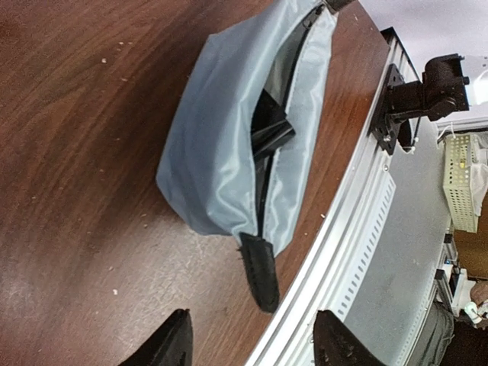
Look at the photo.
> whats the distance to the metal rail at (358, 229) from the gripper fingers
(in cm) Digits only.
27.9
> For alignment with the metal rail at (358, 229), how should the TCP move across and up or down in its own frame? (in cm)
14.5 right; 9.8 down
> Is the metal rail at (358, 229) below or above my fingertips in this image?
above
